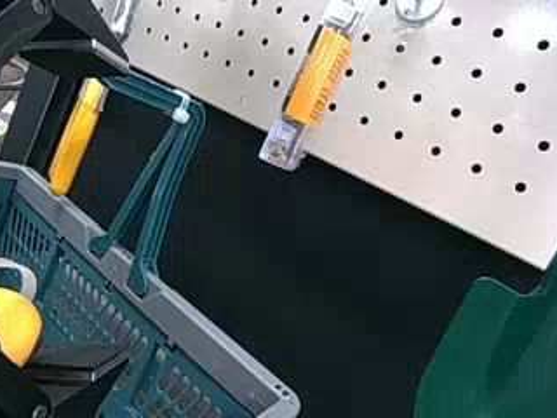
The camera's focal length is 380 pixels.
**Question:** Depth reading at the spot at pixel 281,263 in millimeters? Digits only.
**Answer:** 331

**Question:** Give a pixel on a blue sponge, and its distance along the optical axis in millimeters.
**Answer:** Not in the image.

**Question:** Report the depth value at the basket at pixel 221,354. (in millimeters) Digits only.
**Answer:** 216

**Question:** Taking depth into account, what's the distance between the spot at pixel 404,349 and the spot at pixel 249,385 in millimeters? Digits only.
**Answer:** 133

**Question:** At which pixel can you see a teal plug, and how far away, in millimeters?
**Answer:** No teal plug visible.

